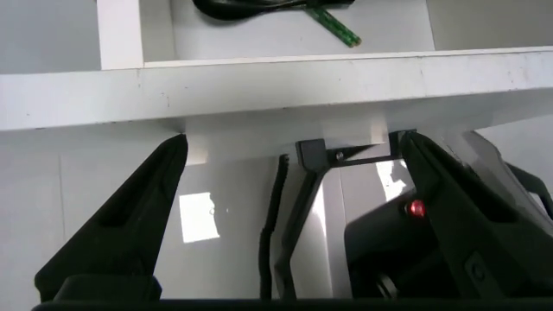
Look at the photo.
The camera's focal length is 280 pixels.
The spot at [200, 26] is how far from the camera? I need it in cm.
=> 28.8 centimeters
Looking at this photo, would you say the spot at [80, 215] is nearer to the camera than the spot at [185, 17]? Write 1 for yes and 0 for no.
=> 0
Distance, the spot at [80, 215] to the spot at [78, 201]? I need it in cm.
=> 2.9 centimeters
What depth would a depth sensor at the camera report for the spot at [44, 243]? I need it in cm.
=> 55.9 centimeters
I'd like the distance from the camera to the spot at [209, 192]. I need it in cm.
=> 60.2 centimeters
